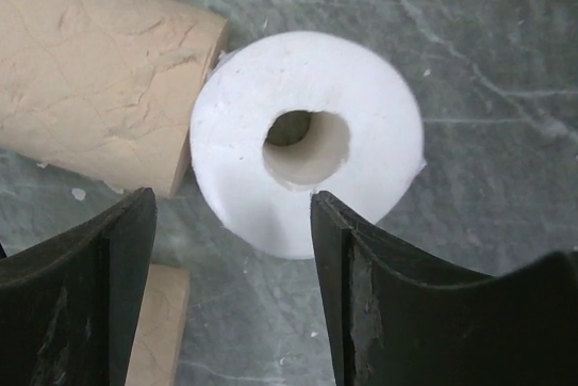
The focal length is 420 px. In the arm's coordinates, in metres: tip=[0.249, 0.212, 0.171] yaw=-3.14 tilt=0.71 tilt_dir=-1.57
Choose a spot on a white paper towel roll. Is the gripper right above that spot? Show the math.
White paper towel roll: pixel (361, 149)
Where the gripper would land: (242, 164)
Error right in the image ≈ 0.055 m
Error up in the image ≈ 0.008 m
Image right, in the arm's axes = (cos(yaw), sin(yaw)) = (cos(-3.14), sin(-3.14)) = (-1.000, -0.002)
Image up, in the arm's axes = (-sin(yaw), cos(yaw)) = (0.002, -1.000)
Move = error right × image right + error up × image up = 0.055 × (-1.000, -0.002) + 0.008 × (0.002, -1.000) = (-0.055, -0.008) m
Goal = tip + move = (0.249, 0.212) + (-0.055, -0.008) = (0.194, 0.204) m
Distance to move = √((-0.055)² + (-0.008)²) = 0.056 m
Lined up (within 0.02 m)? 0.056 ≥ 0.02, so no
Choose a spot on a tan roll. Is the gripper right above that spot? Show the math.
Tan roll: pixel (94, 64)
Where the gripper would land: (242, 164)
Error right in the image ≈ -0.072 m
Error up in the image ≈ 0.046 m
Image right, in the arm's axes = (cos(yaw), sin(yaw)) = (cos(-3.14), sin(-3.14)) = (-1.000, -0.002)
Image up, in the arm's axes = (-sin(yaw), cos(yaw)) = (0.002, -1.000)
Move = error right × image right + error up × image up = -0.072 × (-1.000, -0.002) + 0.046 × (0.002, -1.000) = (0.072, -0.046) m
Goal = tip + move = (0.249, 0.212) + (0.072, -0.046) = (0.321, 0.166) m
Distance to move = √(0.072² + (-0.046)²) = 0.085 m
Lined up (within 0.02 m)? 0.085 ≥ 0.02, so no
